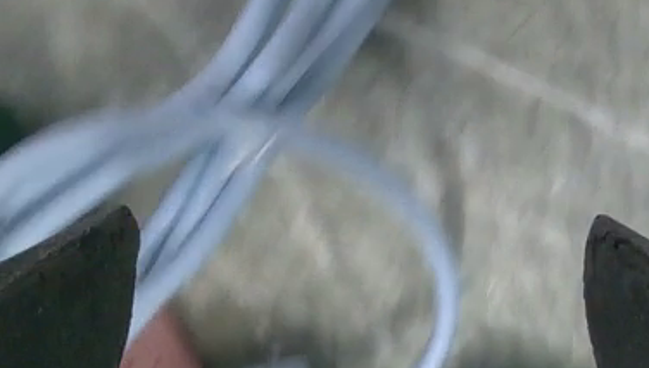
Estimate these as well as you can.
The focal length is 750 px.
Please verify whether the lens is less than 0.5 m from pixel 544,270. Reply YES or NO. YES
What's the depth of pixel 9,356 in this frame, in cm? 10.3 cm
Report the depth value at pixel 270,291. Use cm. 26.5 cm
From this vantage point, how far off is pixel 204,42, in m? 0.239 m
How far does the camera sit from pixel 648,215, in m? 0.226 m
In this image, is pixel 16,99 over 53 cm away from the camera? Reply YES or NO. NO
